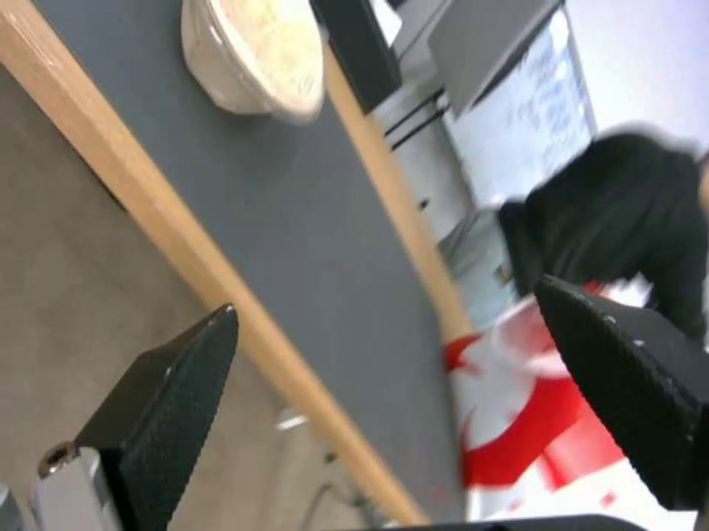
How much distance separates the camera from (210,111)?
0.876 ft

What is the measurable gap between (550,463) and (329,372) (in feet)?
1.14

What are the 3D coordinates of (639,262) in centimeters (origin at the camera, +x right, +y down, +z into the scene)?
(83.7, -1.6, 102.7)

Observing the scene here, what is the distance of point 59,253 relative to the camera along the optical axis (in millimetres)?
865

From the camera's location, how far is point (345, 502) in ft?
5.11

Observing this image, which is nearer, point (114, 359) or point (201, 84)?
point (201, 84)

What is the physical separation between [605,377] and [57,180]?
1173 mm

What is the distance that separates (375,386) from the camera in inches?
14.37

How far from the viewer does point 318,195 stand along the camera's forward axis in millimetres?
395

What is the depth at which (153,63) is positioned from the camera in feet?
0.75

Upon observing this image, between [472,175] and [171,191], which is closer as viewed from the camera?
[171,191]

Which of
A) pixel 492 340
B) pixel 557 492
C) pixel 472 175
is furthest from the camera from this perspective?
pixel 472 175

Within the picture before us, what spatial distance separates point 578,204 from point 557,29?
1563 millimetres

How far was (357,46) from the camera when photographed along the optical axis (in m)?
0.66

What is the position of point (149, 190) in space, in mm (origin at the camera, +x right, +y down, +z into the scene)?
(-110, -32, 194)

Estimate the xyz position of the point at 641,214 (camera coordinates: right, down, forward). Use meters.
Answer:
(0.822, -0.119, 1.002)

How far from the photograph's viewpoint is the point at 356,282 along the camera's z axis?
409 millimetres

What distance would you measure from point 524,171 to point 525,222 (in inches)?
60.13

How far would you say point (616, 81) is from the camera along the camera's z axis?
89.48 inches

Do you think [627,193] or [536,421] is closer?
[536,421]

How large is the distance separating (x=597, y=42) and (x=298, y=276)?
2.72 m

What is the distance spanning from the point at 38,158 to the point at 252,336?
0.99 meters

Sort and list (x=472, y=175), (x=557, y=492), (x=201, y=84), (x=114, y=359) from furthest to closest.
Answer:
(x=472, y=175) → (x=114, y=359) → (x=557, y=492) → (x=201, y=84)
